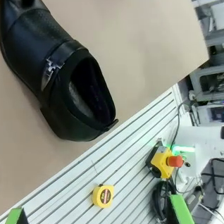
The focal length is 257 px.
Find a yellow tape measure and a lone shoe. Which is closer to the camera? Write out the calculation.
Yellow tape measure: at (103, 196), depth ~ 64.9 cm
Lone shoe: at (54, 79), depth ~ 32.3 cm
Compare the depths: 32.3 < 64.9
Closer: lone shoe
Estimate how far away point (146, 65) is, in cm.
59.4
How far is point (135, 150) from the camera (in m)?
0.773
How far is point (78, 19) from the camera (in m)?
0.448
